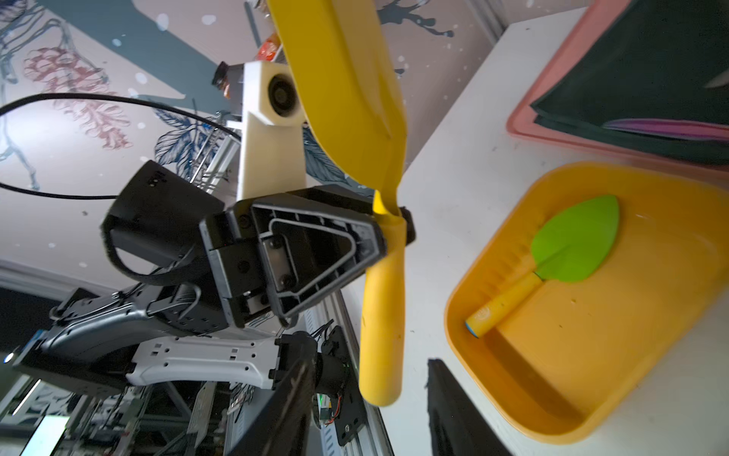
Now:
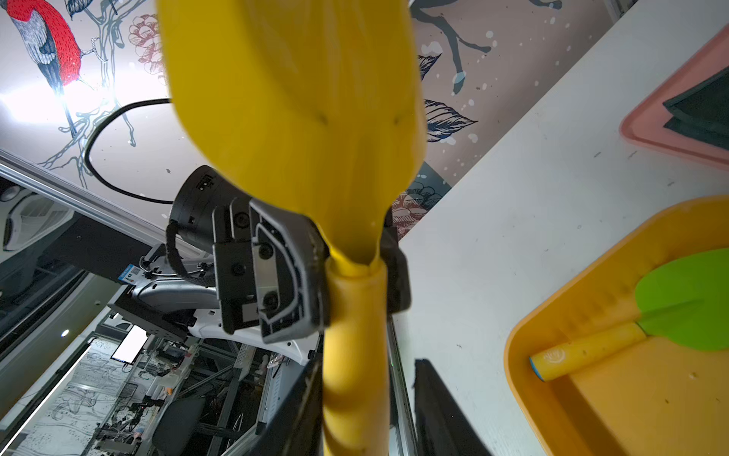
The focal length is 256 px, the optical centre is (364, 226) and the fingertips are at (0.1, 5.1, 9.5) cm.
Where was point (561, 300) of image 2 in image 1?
[480, 266]
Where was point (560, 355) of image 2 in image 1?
[486, 311]
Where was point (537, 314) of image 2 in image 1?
[464, 282]
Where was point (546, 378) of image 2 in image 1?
[479, 334]
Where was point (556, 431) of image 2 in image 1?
[490, 373]
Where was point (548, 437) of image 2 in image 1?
[487, 383]
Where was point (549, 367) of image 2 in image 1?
[480, 324]
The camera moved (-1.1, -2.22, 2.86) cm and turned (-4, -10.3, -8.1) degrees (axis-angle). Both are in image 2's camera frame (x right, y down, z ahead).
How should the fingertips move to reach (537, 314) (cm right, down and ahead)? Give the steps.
Same point in image 1: (464, 282)
Lens distortion: small
Corrected for the turn = (464, 282) rotated by (4, 10.3, 8.1) degrees = (511, 286)
Parallax in y = 286 - 314 = -28 px
Pixels from centre = 286 - 226 = 60 px
Depth = (focal length * move down - pixels from centre * move ahead) / parallax = (256 * (-2.22) - 60 * 2.86) / (-28) = (-568.32 - 171.6) / (-28) = -739.92 / (-28) = 26.4 cm
Right of the camera ~ 17.8 cm
Down from the camera ~ 8.5 cm
From the fingertips = (right, down, depth) - fingertips = (17.8, 8.5, 26.4) - (0.1, 5.1, 9.5) = (17.7, 3.4, 16.9) cm
If I closed now, would that point be between the fingertips? no
